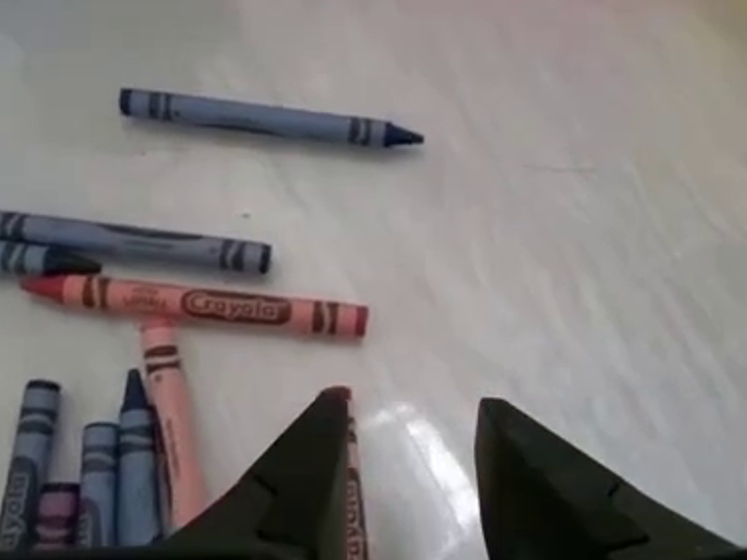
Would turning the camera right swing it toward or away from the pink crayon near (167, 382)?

away from

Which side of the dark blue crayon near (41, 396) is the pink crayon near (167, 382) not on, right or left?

left

